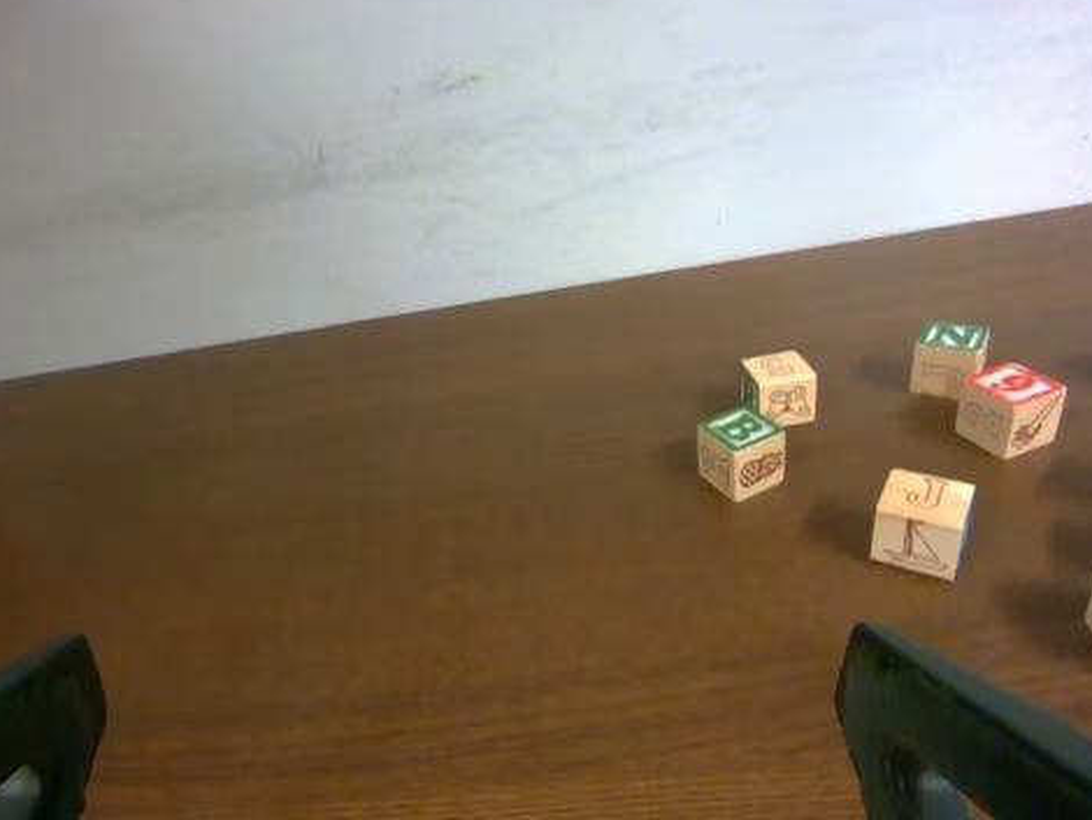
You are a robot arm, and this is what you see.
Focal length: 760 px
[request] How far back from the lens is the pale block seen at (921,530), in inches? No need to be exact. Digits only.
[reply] 12
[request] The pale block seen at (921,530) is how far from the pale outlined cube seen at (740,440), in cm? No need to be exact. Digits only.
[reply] 9
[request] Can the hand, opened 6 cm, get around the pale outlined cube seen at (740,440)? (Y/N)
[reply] Y
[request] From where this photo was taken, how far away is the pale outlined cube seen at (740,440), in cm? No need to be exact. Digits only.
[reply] 36
